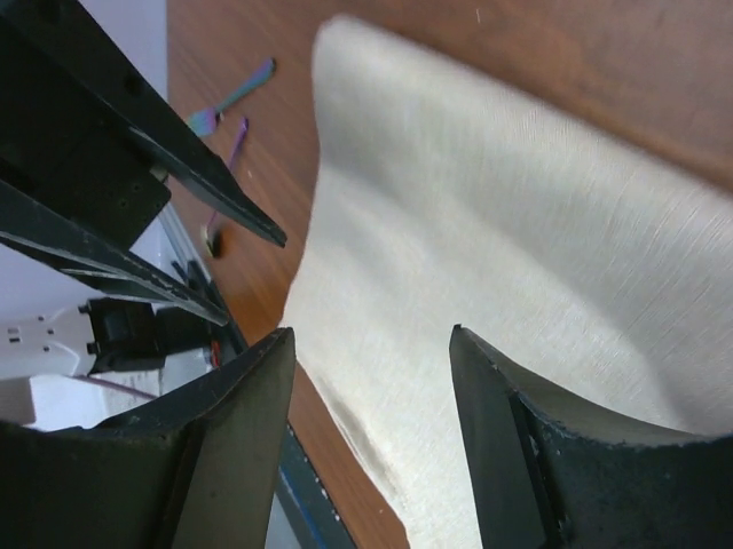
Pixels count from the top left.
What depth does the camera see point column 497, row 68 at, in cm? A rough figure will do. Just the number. 19
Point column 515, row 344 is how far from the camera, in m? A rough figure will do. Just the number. 0.20
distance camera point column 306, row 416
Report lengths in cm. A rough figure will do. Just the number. 41
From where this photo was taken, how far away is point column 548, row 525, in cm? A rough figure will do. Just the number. 7
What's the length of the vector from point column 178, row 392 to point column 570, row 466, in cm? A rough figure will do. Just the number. 7
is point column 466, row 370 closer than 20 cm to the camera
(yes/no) Yes.
